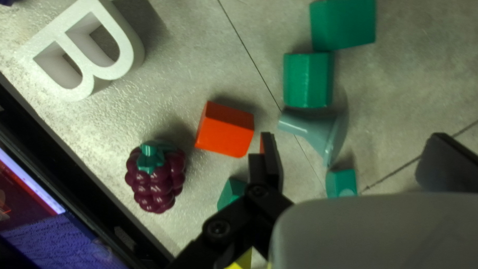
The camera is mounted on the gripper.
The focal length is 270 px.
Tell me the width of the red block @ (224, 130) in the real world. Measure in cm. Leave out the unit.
4.3
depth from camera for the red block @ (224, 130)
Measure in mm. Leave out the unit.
203
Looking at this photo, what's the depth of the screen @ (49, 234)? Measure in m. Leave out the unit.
0.264
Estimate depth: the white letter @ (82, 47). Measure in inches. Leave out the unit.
6.8
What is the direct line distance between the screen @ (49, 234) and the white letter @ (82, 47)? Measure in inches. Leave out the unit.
7.8
